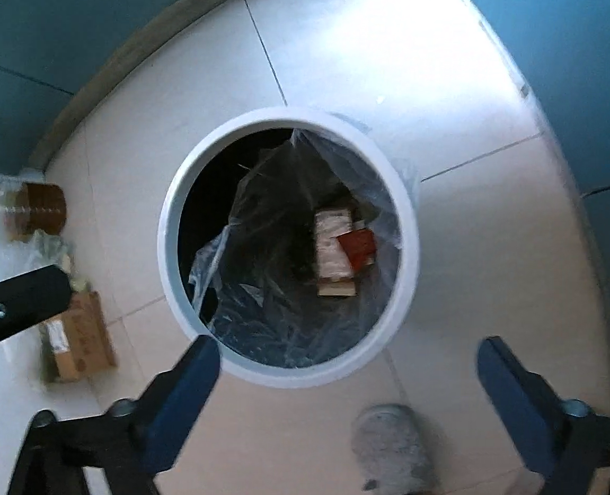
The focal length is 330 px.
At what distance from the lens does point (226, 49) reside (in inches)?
21.60

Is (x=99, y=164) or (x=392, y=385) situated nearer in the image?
(x=392, y=385)

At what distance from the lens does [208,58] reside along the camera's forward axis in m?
0.56

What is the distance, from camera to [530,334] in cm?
39.0

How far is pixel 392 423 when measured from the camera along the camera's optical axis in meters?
0.45

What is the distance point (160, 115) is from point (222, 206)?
430mm

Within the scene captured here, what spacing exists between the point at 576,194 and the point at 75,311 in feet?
3.42

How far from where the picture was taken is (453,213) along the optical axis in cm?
42.7

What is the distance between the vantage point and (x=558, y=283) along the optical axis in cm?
37.4

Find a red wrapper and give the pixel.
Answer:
(359,245)

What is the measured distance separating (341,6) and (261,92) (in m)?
0.22

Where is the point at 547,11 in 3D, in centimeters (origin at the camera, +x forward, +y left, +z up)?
(19.5, -23.4, 24.5)

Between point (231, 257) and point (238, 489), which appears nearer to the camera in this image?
point (231, 257)

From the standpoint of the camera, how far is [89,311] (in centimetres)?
69.1

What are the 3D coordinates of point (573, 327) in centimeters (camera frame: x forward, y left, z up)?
(36.3, -40.4, -12.6)

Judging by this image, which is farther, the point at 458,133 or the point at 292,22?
the point at 292,22

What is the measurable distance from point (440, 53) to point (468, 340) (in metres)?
0.45

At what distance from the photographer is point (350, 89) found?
0.47 meters
